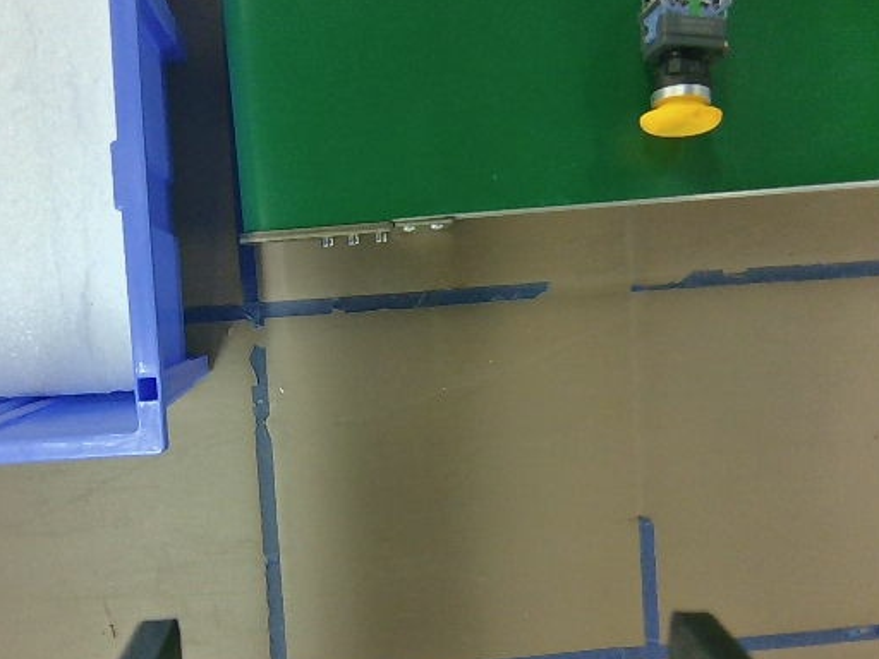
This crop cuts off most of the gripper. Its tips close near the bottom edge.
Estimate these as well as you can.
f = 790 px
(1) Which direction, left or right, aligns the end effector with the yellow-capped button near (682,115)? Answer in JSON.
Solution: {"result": "right"}
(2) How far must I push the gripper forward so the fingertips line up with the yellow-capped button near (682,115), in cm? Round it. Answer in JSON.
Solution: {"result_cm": 26}
